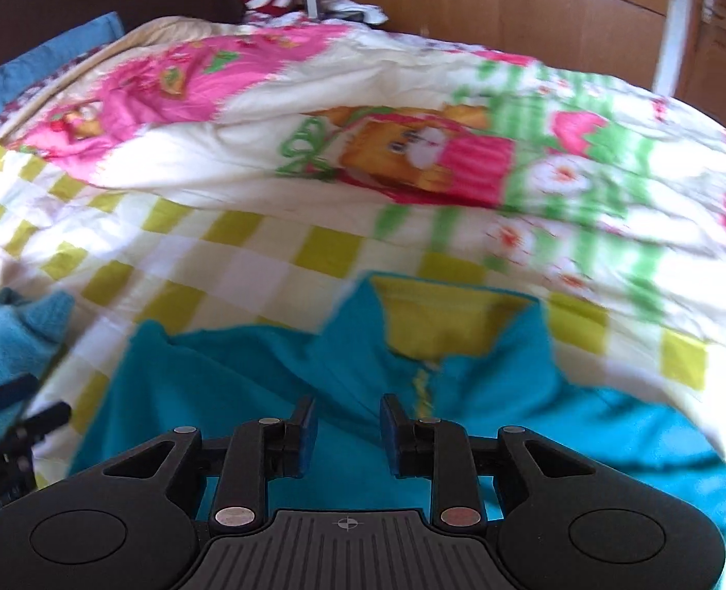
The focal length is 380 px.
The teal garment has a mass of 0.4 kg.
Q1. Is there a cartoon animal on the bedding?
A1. Yes, a brown and orange cartoon animal is printed on it.

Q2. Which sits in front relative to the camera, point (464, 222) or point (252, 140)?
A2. Point (464, 222).

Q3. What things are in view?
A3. A teal top, patterned bedding, a blue pillow or cushion, blue fabric at the left, and black gripper jaws.

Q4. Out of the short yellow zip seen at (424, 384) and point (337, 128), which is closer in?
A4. The short yellow zip seen at (424, 384).

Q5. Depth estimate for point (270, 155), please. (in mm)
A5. 438mm.

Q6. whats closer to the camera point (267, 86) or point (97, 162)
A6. Point (97, 162).

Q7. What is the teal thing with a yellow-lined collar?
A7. It is a zip-up top, like a jacket or sweatshirt.

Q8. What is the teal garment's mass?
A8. 0.4 kg

